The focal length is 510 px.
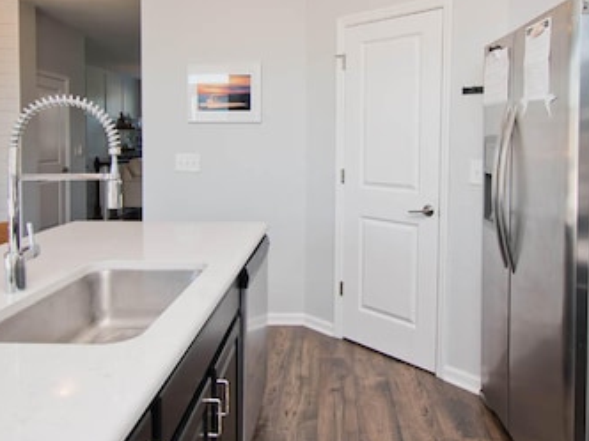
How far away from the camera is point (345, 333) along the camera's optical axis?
341 centimetres

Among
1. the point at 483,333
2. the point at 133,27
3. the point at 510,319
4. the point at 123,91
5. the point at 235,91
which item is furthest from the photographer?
the point at 123,91

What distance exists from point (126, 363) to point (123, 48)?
8.10 metres

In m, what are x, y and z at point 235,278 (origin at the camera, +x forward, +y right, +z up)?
(1.64, -0.18, -0.18)

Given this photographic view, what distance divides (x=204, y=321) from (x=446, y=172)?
73.8 inches

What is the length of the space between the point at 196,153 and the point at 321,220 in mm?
1009

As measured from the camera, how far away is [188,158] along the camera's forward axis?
3.61 metres

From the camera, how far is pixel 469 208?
2.65 metres

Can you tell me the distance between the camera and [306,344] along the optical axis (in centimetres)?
336

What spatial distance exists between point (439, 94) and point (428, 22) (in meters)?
0.41

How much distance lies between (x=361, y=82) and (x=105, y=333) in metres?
2.13

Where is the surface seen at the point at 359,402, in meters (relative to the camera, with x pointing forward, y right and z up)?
(2.63, 0.32, -0.88)

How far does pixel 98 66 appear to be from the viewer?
952 centimetres

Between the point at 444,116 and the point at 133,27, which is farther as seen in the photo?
the point at 133,27

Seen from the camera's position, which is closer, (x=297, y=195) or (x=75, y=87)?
(x=297, y=195)

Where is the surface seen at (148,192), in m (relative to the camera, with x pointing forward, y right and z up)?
(3.64, -1.02, 0.21)

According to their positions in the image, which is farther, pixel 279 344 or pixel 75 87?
pixel 75 87

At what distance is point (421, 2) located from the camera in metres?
2.71

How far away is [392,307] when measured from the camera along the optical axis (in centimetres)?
311

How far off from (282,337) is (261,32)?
2063 millimetres

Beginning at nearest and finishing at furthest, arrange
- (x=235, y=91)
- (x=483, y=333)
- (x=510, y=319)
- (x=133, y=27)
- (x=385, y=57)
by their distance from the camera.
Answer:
(x=510, y=319) < (x=483, y=333) < (x=385, y=57) < (x=235, y=91) < (x=133, y=27)

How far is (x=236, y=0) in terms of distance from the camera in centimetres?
341

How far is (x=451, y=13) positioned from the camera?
2.59m
